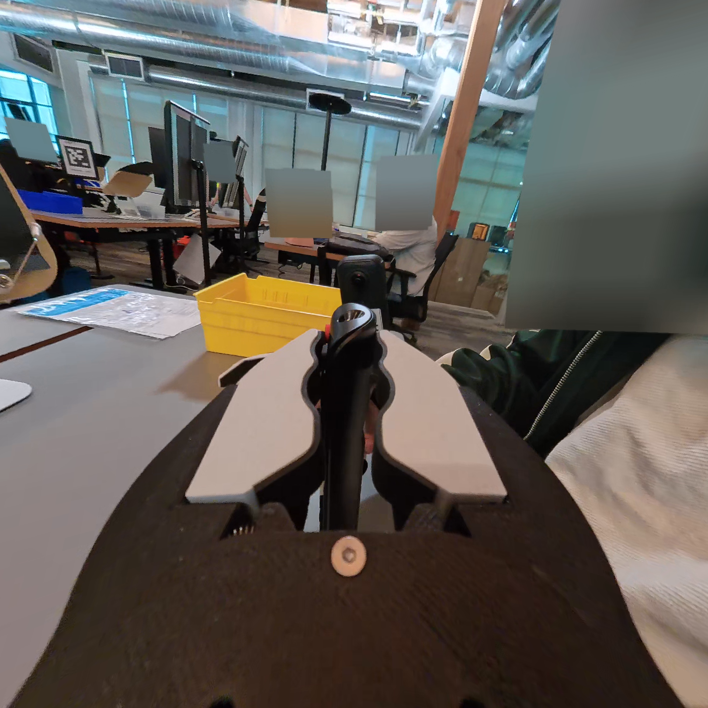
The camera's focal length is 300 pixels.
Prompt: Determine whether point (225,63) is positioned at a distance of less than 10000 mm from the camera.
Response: Yep

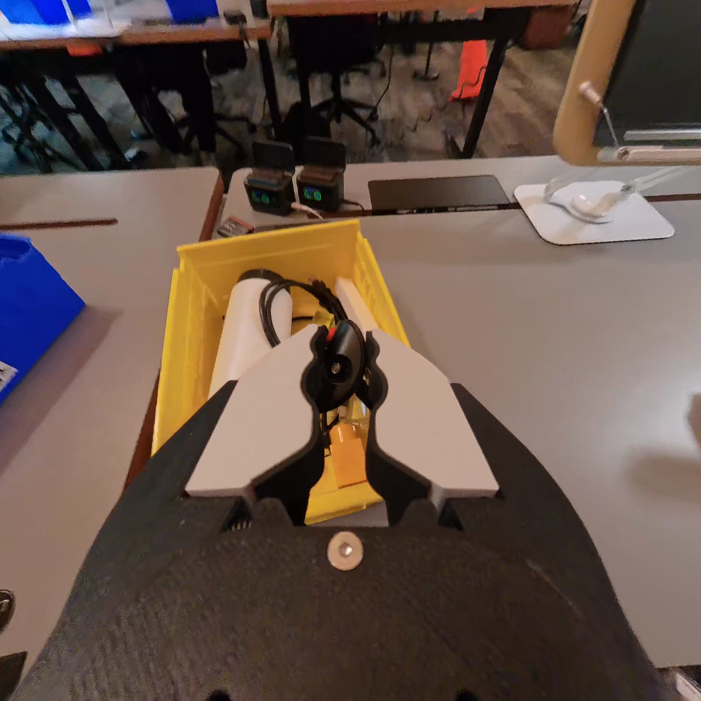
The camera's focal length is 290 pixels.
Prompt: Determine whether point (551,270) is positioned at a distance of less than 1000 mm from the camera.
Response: Yep

